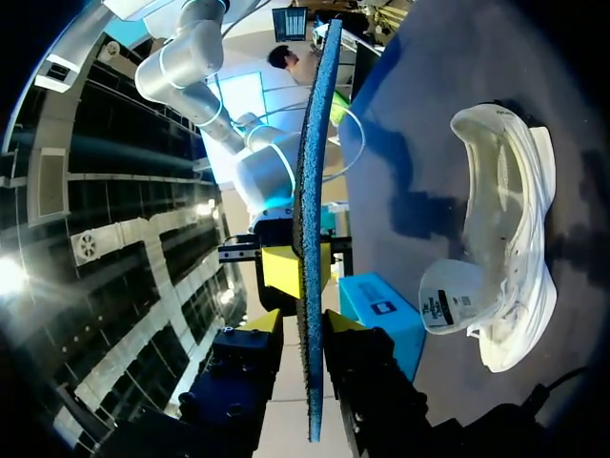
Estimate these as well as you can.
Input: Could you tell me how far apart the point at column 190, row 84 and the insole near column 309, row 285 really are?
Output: About 48 centimeters
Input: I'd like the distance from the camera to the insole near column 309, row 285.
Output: About 7 centimeters
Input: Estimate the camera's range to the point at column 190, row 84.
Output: About 29 centimeters
